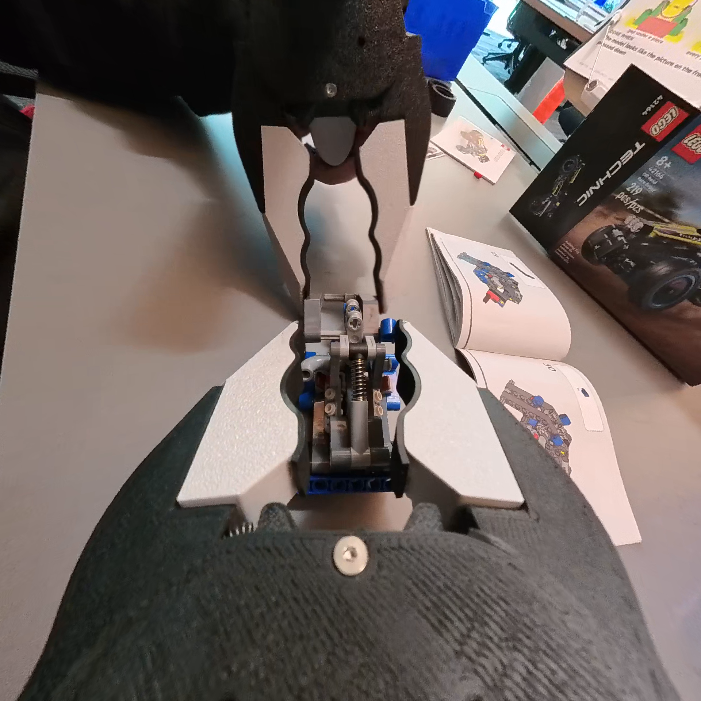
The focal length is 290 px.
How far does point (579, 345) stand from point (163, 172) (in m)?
0.381

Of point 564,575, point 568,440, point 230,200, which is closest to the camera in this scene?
point 564,575

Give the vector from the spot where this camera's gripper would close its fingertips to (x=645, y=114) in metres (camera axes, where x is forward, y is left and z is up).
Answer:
(0.091, -0.245, 0.181)

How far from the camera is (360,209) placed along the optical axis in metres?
0.275

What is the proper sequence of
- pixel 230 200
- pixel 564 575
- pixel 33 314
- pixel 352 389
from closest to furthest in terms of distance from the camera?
pixel 564 575 → pixel 352 389 → pixel 33 314 → pixel 230 200

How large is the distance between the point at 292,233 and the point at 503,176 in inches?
15.29

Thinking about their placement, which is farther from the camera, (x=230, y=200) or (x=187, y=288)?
(x=230, y=200)

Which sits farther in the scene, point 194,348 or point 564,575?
point 194,348

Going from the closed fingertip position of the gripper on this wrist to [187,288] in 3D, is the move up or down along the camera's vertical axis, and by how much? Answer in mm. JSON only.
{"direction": "up", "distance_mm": 24}

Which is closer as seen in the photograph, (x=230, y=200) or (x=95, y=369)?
(x=95, y=369)

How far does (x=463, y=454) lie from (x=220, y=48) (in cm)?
29.8

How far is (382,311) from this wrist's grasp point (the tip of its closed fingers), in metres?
0.048

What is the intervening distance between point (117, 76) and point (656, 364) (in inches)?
21.14

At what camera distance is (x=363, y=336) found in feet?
0.440

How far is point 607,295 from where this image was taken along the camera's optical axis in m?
0.308

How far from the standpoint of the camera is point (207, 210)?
0.217 meters

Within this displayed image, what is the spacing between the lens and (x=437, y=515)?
2.31 inches

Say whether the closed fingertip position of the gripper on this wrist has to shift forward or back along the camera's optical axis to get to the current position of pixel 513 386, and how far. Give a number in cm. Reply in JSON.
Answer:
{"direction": "forward", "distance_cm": 5.2}

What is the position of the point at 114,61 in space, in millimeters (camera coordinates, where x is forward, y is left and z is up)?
(214, 172, 210)

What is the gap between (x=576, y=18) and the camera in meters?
1.394

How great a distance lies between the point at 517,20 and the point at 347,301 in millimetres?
2669

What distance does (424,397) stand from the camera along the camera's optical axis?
0.088 meters

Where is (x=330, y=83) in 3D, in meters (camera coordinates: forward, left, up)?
(0.141, 0.009, 0.128)

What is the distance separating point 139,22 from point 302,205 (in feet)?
0.588

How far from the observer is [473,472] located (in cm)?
6.7

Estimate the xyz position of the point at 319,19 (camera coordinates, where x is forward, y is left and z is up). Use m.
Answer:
(0.133, 0.014, 0.149)

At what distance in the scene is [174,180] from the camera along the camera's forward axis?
222mm
